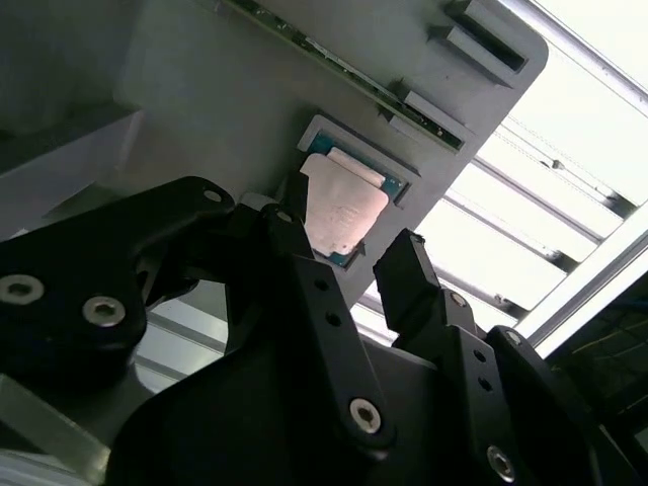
Along the camera's viewing axis, the cpu at (344,210) is 18.7 cm out.
The distance from the camera to the spot at (406,386) comes out to 8.1 cm.
The camera is separated from the spot at (90,322) by 6.0 cm.
The spot at (464,288) has a depth from the camera of 23.5 cm.
Comparing the spot at (629,90) and the spot at (253,200), the more distant object is the spot at (629,90).
In this photo, of the spot at (374,167) and the spot at (453,344), the more distant one is the spot at (374,167).
Measured in 3D, the distance from the spot at (253,200) to the cpu at (344,210) is 6.9 cm.
